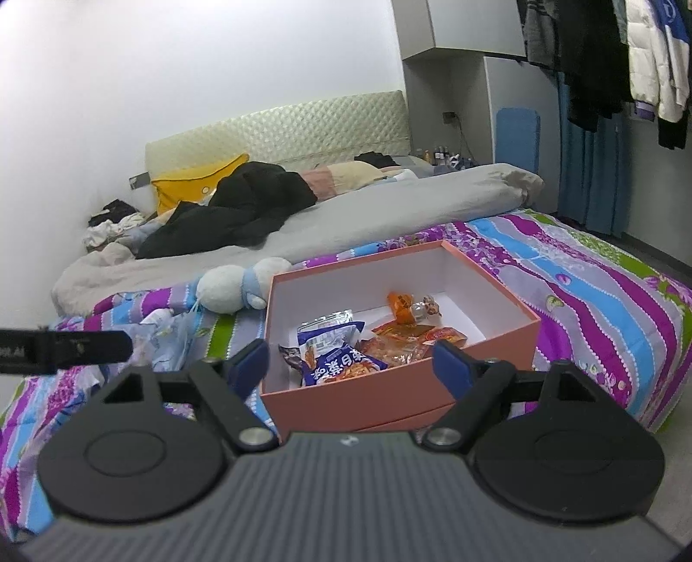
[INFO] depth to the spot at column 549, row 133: 6 feet
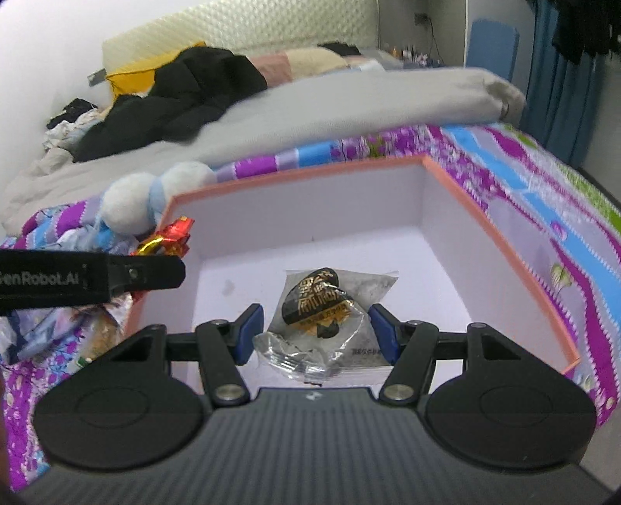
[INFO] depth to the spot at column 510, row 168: 2 feet
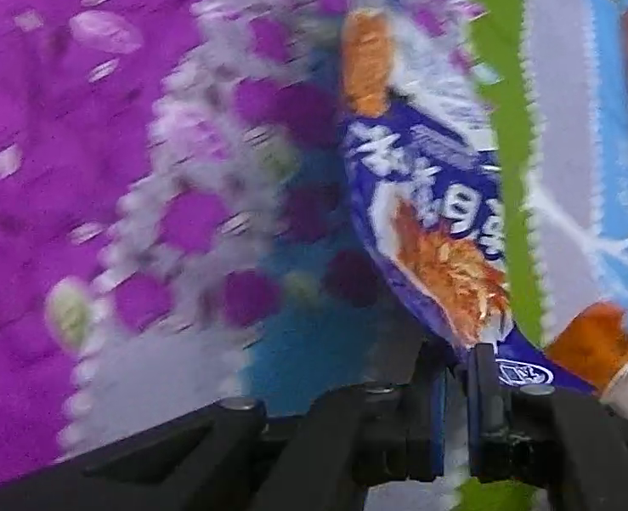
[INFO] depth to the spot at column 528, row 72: 1 foot
